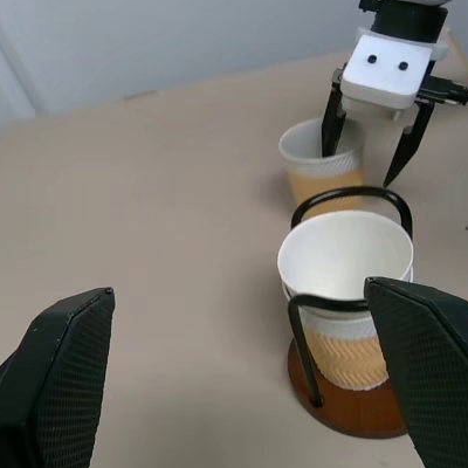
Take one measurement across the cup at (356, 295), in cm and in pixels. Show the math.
Actual size ≈ 13.1 cm
Endpoints: (332, 190), (378, 386)
Size in the image = √((378 - 332)² + (386 - 190)²) = 201 px
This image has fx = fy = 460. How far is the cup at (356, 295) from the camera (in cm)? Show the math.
Distance = focal length × actual size / size in the image = 460 × 13.1 / 201 = 30.0 cm
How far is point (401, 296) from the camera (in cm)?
8.8
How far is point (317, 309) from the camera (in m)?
0.230
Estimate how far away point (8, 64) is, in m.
0.874
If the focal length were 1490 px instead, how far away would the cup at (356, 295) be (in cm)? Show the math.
Distance = focal length × actual size / size in the image = 1490 × 13.1 / 201 = 97.1 cm
